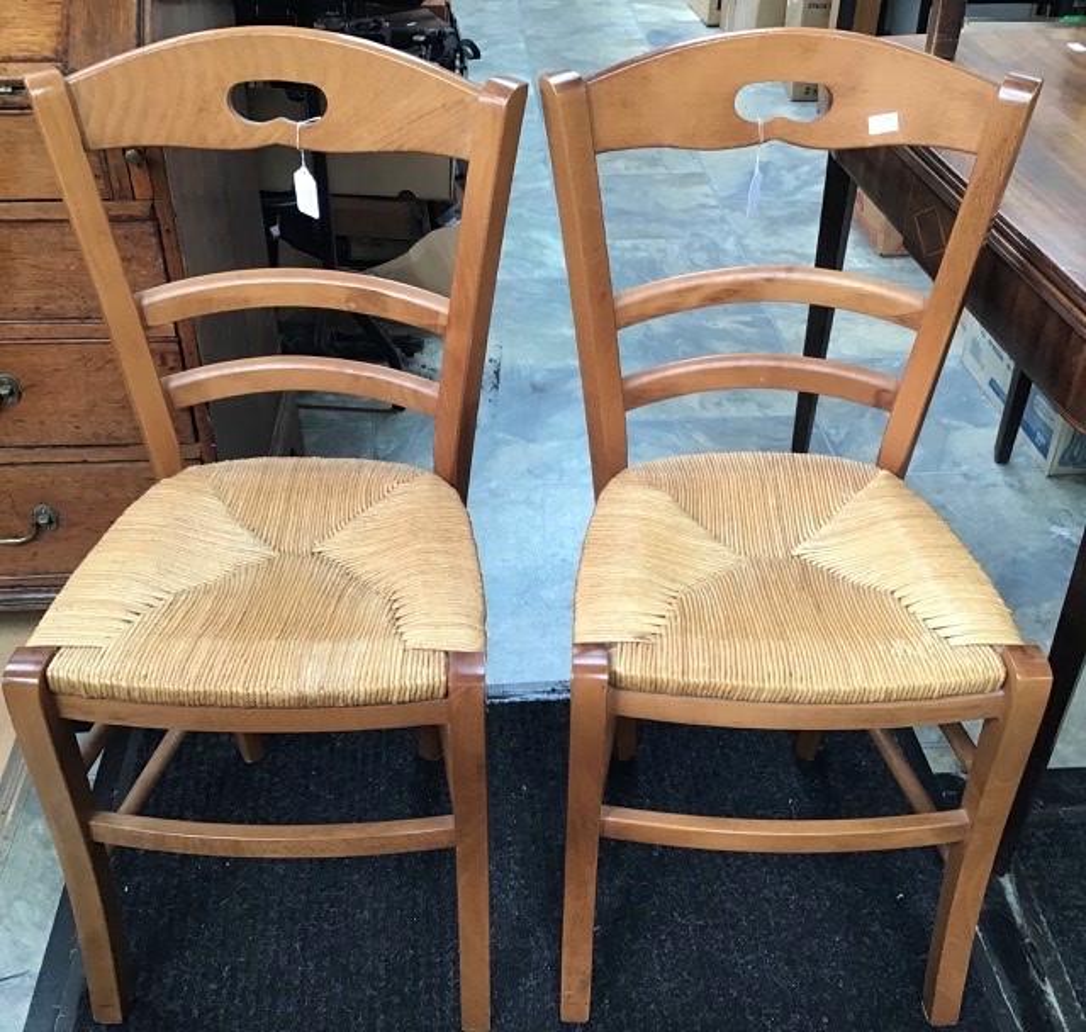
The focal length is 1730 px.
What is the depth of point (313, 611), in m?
1.394
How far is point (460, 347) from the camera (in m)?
1.487
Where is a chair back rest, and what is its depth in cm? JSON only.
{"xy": [348, 124], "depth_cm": 143.8}
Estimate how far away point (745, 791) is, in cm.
174.6
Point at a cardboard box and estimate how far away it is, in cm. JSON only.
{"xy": [876, 228], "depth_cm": 291.6}
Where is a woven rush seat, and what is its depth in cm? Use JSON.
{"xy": [275, 591], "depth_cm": 141.8}
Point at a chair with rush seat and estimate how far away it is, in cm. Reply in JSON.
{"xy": [786, 525], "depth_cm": 150.4}
